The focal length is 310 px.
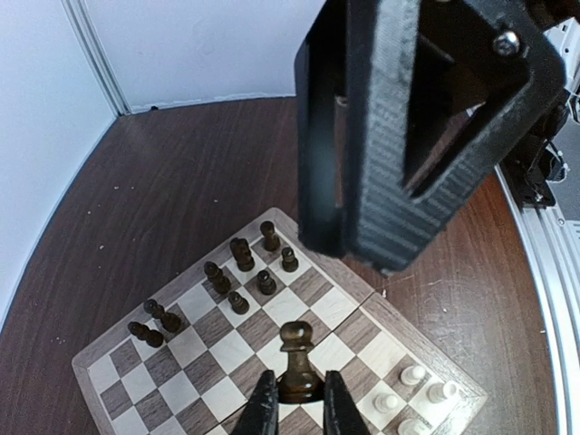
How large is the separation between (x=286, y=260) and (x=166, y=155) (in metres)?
0.308

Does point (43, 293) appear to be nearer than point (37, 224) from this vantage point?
Yes

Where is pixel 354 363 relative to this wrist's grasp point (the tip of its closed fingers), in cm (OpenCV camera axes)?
(4.5, 5.9, 13.5)

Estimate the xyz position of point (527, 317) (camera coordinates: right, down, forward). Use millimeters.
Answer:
(241, 96, 249)

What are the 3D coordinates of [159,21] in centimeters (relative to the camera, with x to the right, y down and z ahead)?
(-26.3, -38.8, 44.8)

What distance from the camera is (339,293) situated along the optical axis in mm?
266

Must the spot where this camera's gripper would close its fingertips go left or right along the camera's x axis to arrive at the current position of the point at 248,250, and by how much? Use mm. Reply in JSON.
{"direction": "left", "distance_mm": 45}

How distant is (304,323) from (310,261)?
192mm

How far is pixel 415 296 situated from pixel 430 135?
213 mm

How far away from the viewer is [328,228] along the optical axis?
9.2 cm

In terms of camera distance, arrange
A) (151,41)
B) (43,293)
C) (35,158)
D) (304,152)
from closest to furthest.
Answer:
(304,152) → (43,293) → (35,158) → (151,41)

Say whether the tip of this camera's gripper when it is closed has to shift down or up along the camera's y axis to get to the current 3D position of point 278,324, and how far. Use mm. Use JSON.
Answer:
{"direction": "down", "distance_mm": 32}

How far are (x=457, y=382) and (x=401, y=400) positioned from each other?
50mm

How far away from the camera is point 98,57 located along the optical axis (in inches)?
19.19

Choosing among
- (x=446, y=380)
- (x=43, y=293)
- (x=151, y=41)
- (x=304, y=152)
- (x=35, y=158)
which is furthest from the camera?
(x=151, y=41)

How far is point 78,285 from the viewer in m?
0.323

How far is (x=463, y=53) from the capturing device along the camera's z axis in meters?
0.063

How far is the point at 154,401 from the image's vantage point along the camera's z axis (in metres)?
0.217

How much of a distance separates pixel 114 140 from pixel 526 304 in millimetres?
699

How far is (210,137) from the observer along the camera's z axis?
0.465 metres

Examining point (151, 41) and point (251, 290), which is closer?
point (251, 290)

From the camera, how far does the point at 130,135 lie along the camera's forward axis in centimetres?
50.8

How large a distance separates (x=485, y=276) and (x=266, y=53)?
1.634 feet

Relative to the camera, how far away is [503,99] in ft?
0.199

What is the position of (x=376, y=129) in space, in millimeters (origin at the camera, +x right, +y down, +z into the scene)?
(15, -18, 54)

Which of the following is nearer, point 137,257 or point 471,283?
point 471,283

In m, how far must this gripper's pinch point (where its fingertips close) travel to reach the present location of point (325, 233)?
0.051
